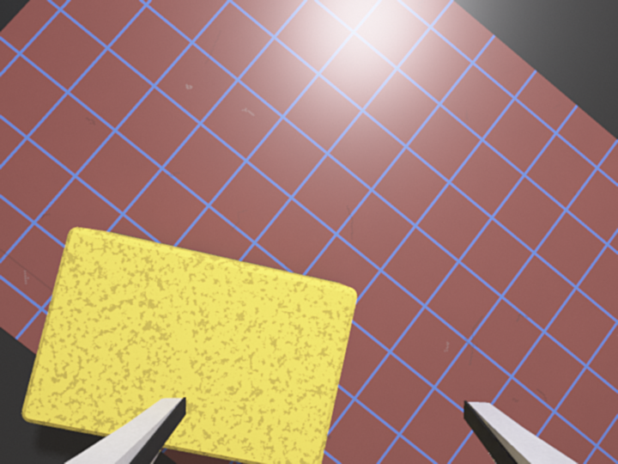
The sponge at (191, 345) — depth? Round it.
The depth is 16 cm.
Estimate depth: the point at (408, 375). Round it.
Somewhere near 21 cm.
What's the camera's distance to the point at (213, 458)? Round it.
Maybe 20 cm.
